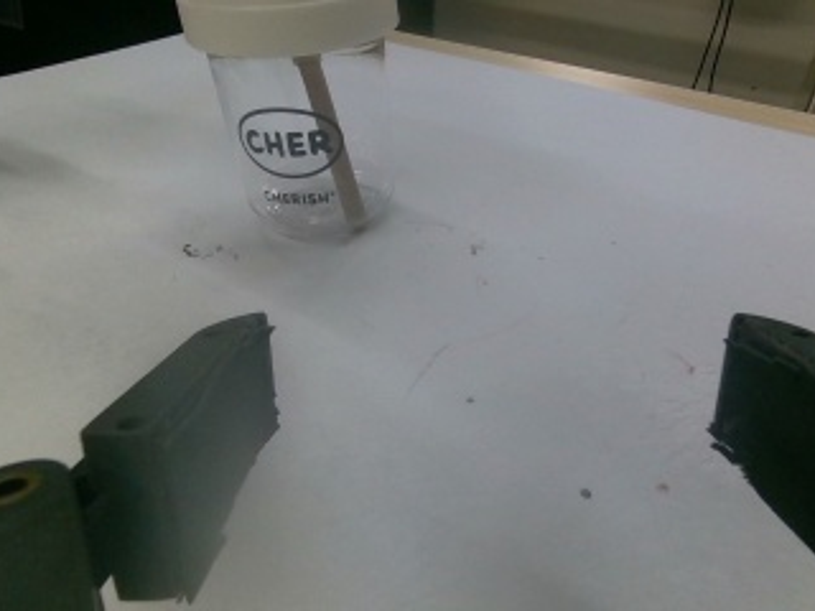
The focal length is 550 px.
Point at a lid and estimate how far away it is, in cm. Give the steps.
Location: (238, 29)
Edges: (184, 28), (393, 28)
Apparent size = 393 - 184 = 209 px
Real size: about 7.6 cm
Depth = focal length * real size / apparent size = 550 * 7.6 / 209 = 20.0 cm
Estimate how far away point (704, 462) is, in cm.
16.2
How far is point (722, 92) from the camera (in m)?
1.346
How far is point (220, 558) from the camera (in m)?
0.142
